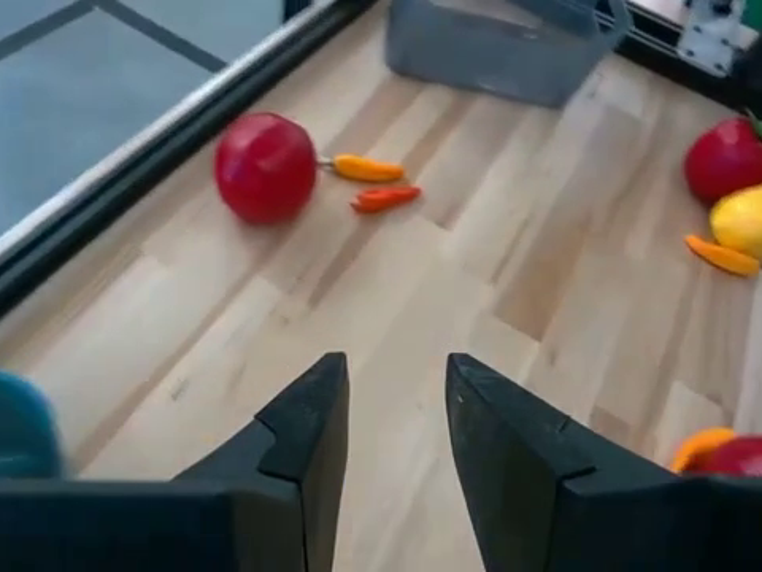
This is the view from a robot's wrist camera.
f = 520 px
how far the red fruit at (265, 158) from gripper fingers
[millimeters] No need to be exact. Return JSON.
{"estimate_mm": 232}

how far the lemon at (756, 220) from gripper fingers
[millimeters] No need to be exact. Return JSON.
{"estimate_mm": 400}

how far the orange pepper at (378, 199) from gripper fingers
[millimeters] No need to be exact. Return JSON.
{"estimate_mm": 269}

